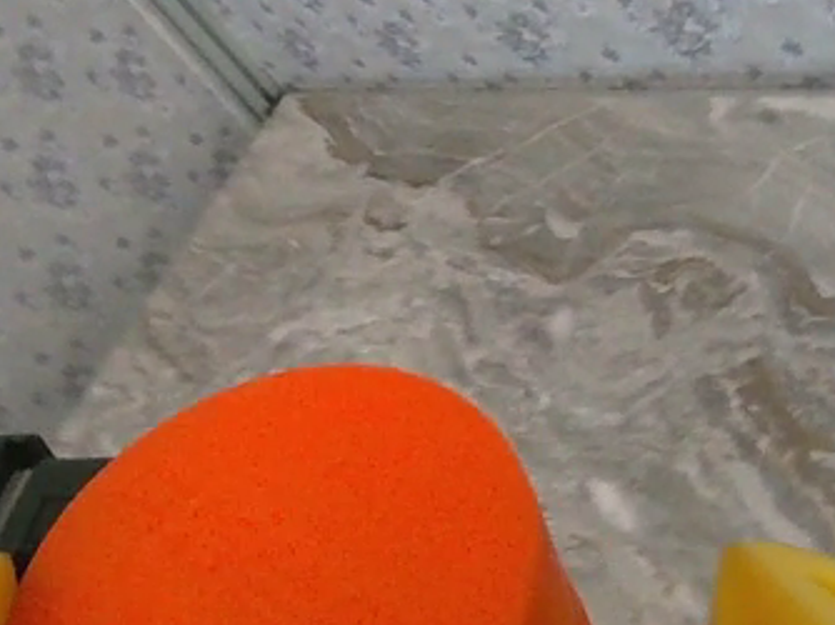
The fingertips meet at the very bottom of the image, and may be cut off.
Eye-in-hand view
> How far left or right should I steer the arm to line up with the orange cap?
0.006 meters left
